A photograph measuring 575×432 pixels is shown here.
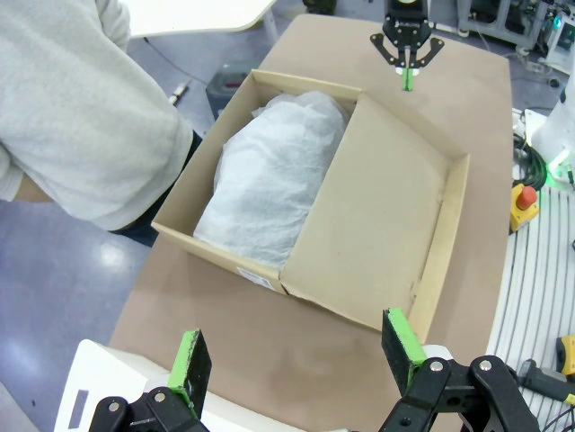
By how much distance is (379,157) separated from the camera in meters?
0.474

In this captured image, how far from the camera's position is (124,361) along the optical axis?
1.202 feet

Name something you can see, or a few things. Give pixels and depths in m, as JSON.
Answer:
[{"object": "box", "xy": [377, 234], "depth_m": 0.451}]

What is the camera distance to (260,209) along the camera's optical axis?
0.457 metres

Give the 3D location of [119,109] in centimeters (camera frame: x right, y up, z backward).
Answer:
(-31.1, 20.6, -52.5)

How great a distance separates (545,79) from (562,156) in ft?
5.965

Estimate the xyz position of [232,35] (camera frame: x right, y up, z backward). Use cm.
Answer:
(-43.1, 143.2, -222.4)

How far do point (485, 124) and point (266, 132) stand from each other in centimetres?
45.6

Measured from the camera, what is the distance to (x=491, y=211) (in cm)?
49.9

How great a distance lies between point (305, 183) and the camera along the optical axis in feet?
1.576

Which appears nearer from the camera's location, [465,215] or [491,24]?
[465,215]

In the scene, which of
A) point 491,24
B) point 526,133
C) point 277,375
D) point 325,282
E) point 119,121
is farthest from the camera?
point 491,24

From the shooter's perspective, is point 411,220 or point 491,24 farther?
point 491,24

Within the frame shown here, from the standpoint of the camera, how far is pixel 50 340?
157.9 centimetres

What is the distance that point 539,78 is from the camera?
164.1 centimetres

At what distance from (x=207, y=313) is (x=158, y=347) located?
109 millimetres

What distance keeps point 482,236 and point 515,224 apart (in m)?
0.155

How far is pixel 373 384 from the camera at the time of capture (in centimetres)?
42.6
